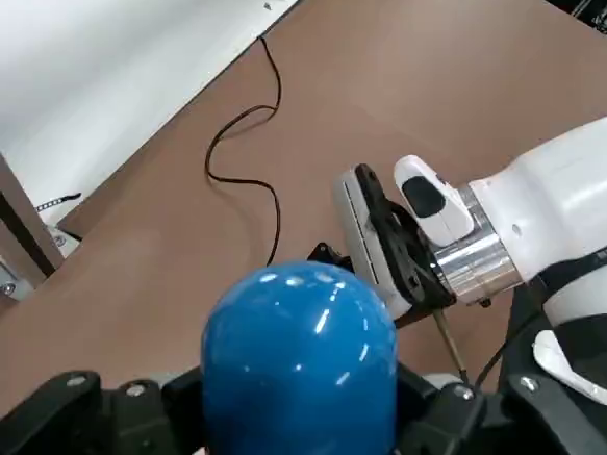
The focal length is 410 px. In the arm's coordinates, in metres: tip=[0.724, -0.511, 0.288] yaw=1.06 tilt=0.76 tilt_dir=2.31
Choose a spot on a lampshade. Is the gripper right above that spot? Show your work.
Lampshade: at (299, 345)
Spot straight below the gripper: (313, 341)
Gap right in the image ≈ -0.015 m
Gap up in the image ≈ -0.016 m
Image right, in the arm's axes = (cos(yaw), sin(yaw)) = (cos(1.06), sin(1.06)) = (0.489, 0.872)
Image up, in the arm's axes = (-sin(yaw), cos(yaw)) = (-0.872, 0.489)
Move = gap right * image right + gap up * image up = -0.015 * (0.489, 0.872) + (-0.016) * (-0.872, 0.489) = (0.007, -0.021) m
Goal = tip + move = (0.724, -0.511) + (0.007, -0.021) = (0.731, -0.532) m
Length of the move = sqrt(0.007^2 + (-0.021)^2) = 0.022 m
Lined up (within 0.02 m)? 0.022 >= 0.02, so no
